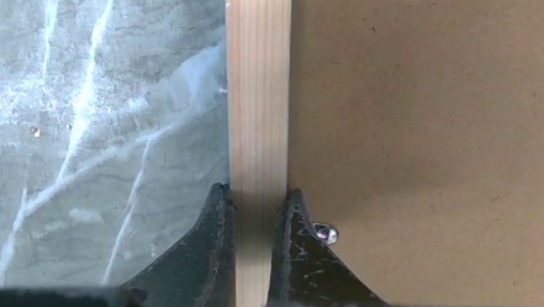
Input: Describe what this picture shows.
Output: A pale strip of wood sits between two dark gripper fingers, with a grey, white-veined surface on the left and a plain brown surface on the right.
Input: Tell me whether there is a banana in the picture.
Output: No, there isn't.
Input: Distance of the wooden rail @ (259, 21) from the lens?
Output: 12.7 cm.
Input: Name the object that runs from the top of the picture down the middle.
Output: A strip of wood
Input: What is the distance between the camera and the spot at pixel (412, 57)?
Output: 14.1 cm.
